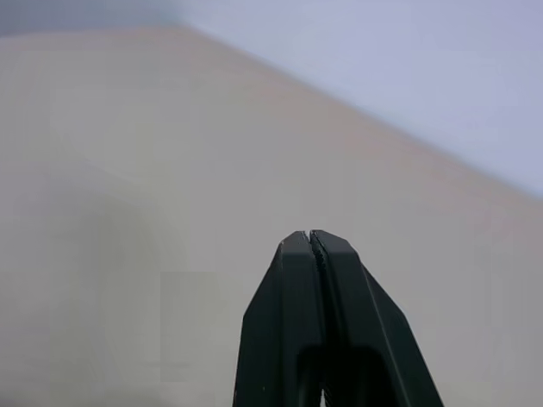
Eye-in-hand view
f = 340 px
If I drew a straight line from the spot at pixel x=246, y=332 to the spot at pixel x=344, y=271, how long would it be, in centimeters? about 2.4 centimeters
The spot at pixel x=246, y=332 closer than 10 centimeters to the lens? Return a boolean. true
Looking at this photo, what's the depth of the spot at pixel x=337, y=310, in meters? about 0.065 meters
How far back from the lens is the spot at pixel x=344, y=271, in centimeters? about 7.2 centimeters
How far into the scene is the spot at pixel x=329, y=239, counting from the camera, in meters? about 0.089 meters
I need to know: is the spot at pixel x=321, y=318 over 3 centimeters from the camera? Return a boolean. true
